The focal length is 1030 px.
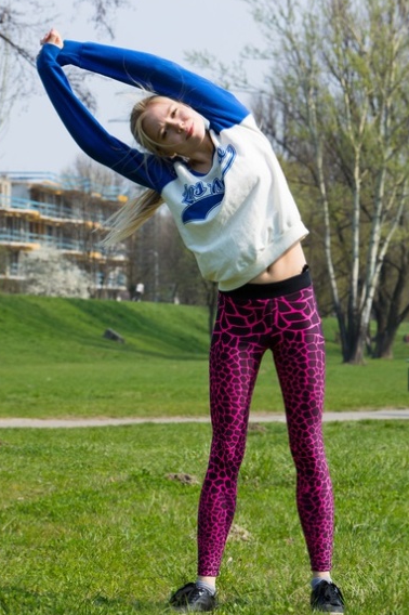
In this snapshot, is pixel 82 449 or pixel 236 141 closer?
pixel 236 141

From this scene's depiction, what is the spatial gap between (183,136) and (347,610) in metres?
2.04

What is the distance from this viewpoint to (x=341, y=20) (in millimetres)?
38333

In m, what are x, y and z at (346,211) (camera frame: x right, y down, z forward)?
(6.49, -4.36, 46.86)

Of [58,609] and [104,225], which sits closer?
[58,609]

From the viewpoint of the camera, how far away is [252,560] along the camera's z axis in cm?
521

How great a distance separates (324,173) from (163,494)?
41.9 m

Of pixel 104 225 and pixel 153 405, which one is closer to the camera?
pixel 104 225

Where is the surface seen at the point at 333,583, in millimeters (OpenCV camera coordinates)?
(547, 1165, 4325)

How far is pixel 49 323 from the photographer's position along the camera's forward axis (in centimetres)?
5096

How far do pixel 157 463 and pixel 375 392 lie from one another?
17.8 meters

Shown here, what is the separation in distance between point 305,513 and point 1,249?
63295 mm

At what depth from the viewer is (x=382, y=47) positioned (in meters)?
38.6

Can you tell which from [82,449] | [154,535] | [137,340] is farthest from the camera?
[137,340]

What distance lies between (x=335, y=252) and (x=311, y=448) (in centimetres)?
4862

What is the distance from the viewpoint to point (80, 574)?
4.82 m

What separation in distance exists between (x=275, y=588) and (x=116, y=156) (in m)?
2.01

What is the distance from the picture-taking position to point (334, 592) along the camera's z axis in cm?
417

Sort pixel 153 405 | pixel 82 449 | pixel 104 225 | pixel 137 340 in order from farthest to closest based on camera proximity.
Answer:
pixel 137 340 → pixel 153 405 → pixel 82 449 → pixel 104 225

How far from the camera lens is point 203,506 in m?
4.32

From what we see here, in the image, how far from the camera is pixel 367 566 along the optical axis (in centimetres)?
499

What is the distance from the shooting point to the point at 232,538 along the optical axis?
18.9ft

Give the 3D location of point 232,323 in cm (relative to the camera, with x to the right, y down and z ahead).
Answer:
(11, 6, 423)
